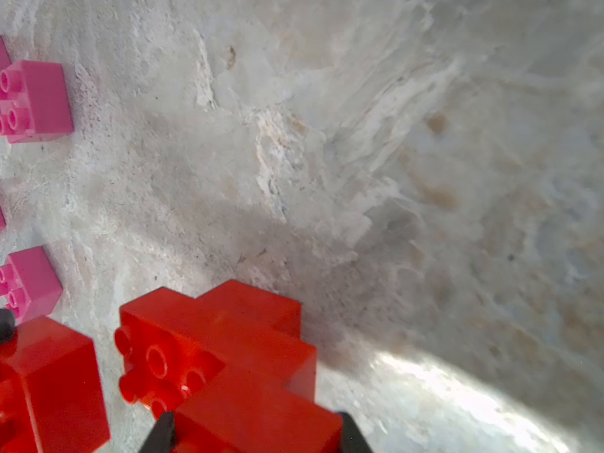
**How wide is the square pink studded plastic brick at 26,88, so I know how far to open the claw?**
34mm

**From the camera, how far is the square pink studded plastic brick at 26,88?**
177mm

